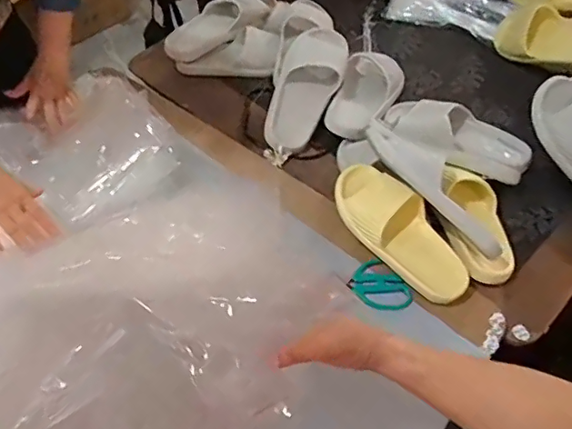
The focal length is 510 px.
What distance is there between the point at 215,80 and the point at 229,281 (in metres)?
0.540

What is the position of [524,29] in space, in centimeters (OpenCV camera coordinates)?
(50.7, -39.6, 112.5)

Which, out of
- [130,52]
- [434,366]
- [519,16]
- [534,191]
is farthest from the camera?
[130,52]

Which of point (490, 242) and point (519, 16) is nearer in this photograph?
point (490, 242)

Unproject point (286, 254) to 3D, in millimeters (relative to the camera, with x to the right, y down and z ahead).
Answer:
(1, 64, 805)

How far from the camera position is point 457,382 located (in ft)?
1.482

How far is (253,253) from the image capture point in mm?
806

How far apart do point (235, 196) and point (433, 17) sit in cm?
77.5

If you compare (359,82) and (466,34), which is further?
(466,34)

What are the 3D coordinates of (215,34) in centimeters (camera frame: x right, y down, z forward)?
(-16.8, -42.7, 119.4)

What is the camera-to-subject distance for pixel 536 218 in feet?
2.900

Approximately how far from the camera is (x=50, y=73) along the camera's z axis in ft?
3.219

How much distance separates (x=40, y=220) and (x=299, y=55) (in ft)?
1.986

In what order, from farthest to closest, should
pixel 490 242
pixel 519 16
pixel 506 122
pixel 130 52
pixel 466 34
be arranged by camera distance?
pixel 130 52
pixel 466 34
pixel 519 16
pixel 506 122
pixel 490 242

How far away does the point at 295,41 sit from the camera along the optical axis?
1052 millimetres

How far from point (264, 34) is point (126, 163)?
19.14 inches

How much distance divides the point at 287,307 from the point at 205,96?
556 mm

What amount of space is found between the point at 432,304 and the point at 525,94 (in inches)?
20.39

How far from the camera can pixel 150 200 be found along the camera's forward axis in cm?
83.7

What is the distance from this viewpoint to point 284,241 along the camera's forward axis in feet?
2.663

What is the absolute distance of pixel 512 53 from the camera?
117.0 centimetres

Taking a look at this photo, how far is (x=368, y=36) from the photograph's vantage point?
122.2 cm
